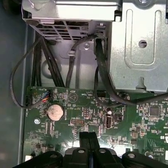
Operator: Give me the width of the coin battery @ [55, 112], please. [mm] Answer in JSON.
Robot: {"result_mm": 20}
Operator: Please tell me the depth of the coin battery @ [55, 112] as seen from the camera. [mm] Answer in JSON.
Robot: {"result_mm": 205}
